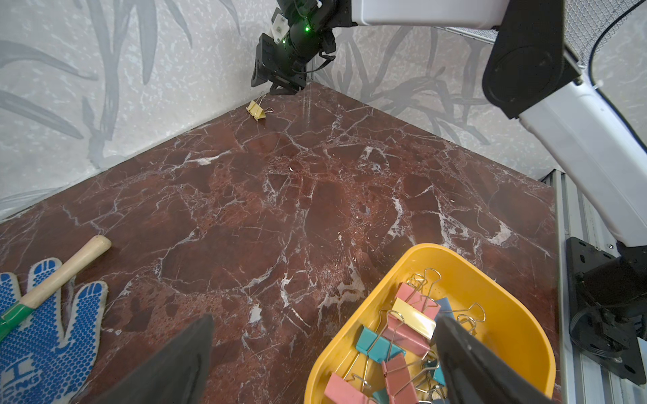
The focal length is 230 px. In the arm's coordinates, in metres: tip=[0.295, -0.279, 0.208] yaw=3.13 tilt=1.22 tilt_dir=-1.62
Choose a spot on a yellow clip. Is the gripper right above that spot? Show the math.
Yellow clip: at (416, 320)
Going straight down, the gripper lands at: (307, 379)
Error right in the picture ~ 0.127 m
Error up in the picture ~ 0.057 m
Picture right, in the arm's axes = (cos(yaw), sin(yaw)) = (cos(3.13), sin(3.13)) = (-1.000, 0.012)
Picture up, in the arm's axes = (-sin(yaw), cos(yaw)) = (-0.012, -1.000)
Move = error right * picture right + error up * picture up = 0.127 * (-1.000, 0.012) + 0.057 * (-0.012, -1.000) = (-0.128, -0.055) m
New position = tip + move = (0.295, -0.279) + (-0.128, -0.055) = (0.167, -0.334) m
Length of the move = sqrt((-0.128)**2 + (-0.055)**2) = 0.139 m
Lined up (within 0.02 m)? 0.139 >= 0.02, so no
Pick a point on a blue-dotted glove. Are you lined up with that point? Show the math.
Blue-dotted glove: at (59, 375)
Going straight down, the gripper lands at: (307, 379)
Error right in the picture ~ -0.241 m
Error up in the picture ~ 0.008 m
Picture right, in the arm's axes = (cos(yaw), sin(yaw)) = (cos(3.13), sin(3.13)) = (-1.000, 0.012)
Picture up, in the arm's axes = (-sin(yaw), cos(yaw)) = (-0.012, -1.000)
Move = error right * picture right + error up * picture up = -0.241 * (-1.000, 0.012) + 0.008 * (-0.012, -1.000) = (0.241, -0.011) m
New position = tip + move = (0.295, -0.279) + (0.241, -0.011) = (0.536, -0.290) m
Length of the move = sqrt(0.241**2 + (-0.011)**2) = 0.241 m
Lined up (within 0.02 m)? 0.241 >= 0.02, so no
